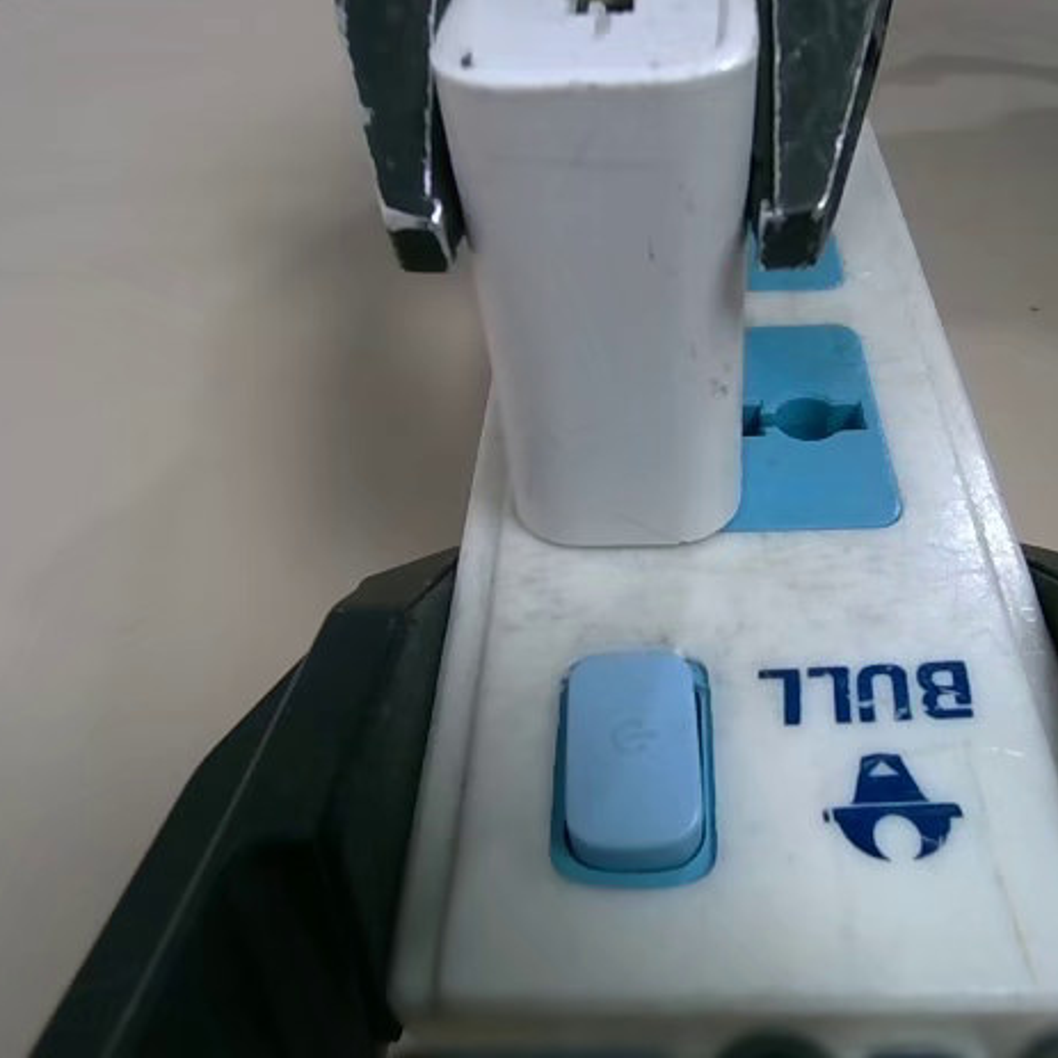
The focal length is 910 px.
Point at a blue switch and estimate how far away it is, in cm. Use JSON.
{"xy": [634, 805], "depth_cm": 7.0}
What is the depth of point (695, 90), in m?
0.06
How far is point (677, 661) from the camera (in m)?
0.08
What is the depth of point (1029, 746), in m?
0.07
